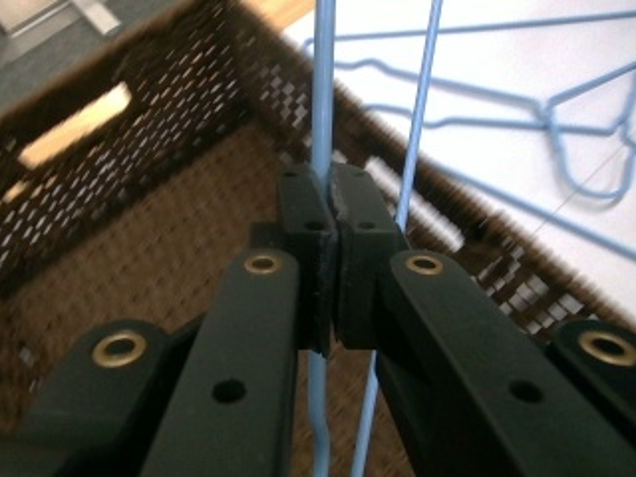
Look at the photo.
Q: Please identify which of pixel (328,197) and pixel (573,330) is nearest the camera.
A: pixel (573,330)
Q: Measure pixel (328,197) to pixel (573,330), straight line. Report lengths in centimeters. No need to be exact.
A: 6
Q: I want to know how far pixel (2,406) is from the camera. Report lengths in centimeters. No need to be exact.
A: 23
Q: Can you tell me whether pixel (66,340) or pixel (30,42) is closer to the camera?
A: pixel (66,340)
